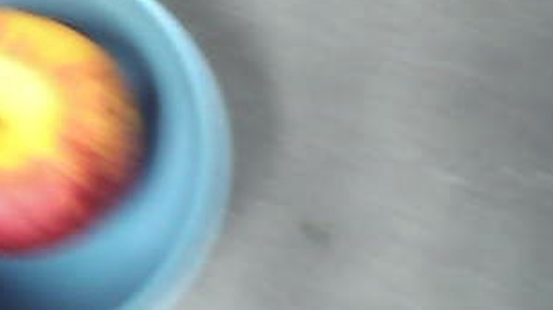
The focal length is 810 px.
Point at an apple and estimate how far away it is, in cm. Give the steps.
Pixel: (8, 134)
Endpoints: (9, 8), (9, 253)
Span in the image = 253 - 8 = 245 px
Physical span ~ 6.8 cm
Depth = focal length * physical span / span in the image = 810 * 6.8 / 245 = 22.5 cm
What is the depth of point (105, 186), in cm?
22.4
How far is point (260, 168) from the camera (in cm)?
27.9
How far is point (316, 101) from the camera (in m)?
0.282
